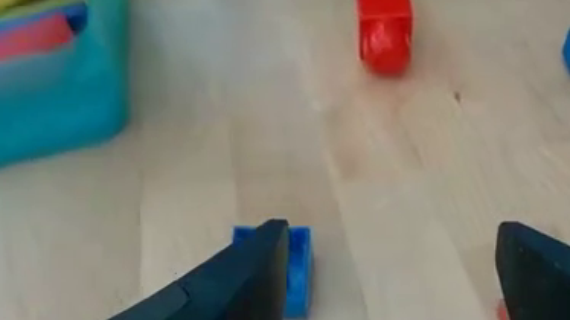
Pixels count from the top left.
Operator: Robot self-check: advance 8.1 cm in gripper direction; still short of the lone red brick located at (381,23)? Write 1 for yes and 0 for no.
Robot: 1
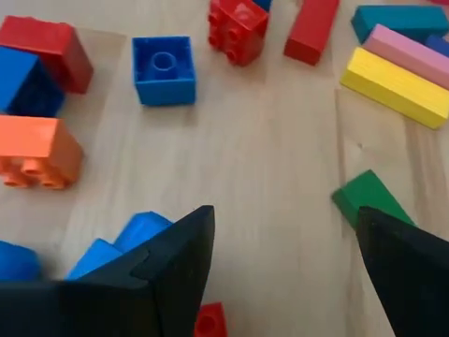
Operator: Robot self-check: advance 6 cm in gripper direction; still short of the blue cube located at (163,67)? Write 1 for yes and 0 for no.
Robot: 1
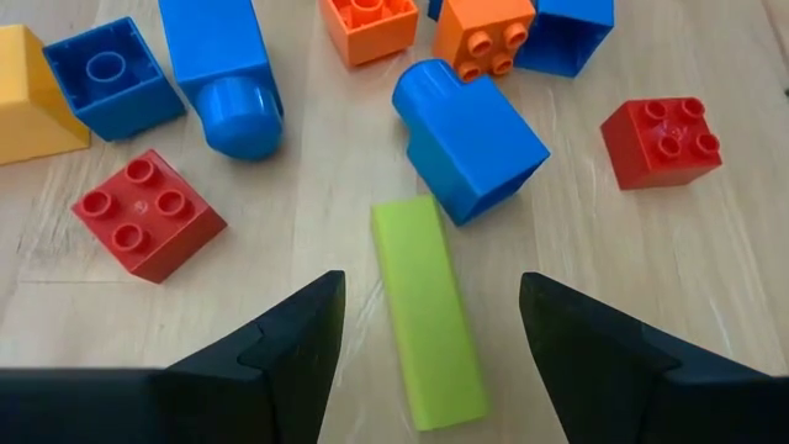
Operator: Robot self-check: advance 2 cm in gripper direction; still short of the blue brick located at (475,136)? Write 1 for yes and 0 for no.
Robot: 1
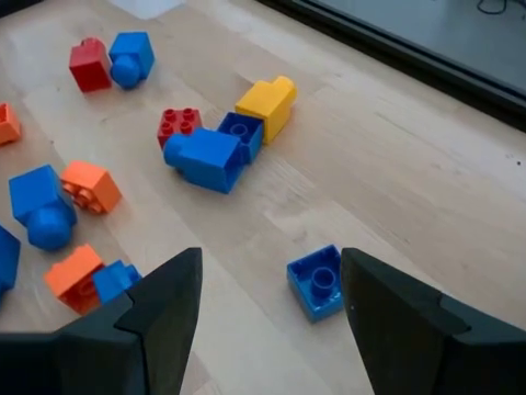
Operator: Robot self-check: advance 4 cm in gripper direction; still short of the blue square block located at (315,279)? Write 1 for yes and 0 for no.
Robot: 1
